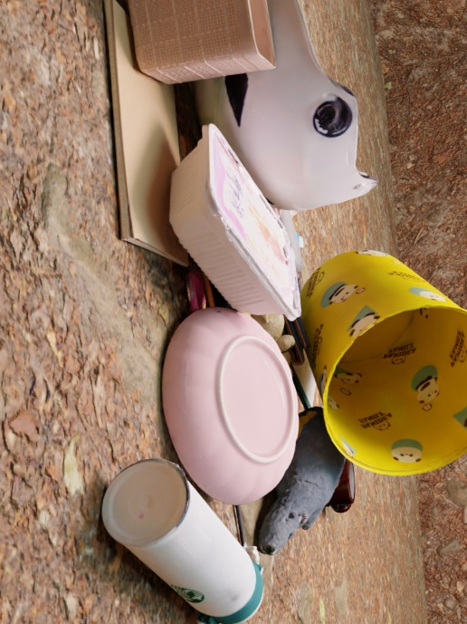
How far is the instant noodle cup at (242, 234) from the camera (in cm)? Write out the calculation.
Edges: (181, 160), (294, 318)
True size ≈ 18.7 cm
Apparent size = √((294 − 181)² + (318 − 160)²) = 194 px
Focal length ≈ 830 px
Depth = focal length × true size ÷ apparent size = 830 × 18.7 ÷ 194 = 80.0 cm
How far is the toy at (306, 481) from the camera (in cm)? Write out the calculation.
Edges: (322, 412), (261, 553)
True size ≈ 20.1 cm
Apparent size = √((322 − 261)² + (553 − 412)²) = 154 px
Depth = focal length × true size ÷ apparent size = 830 × 20.1 ÷ 154 = 108.3 cm
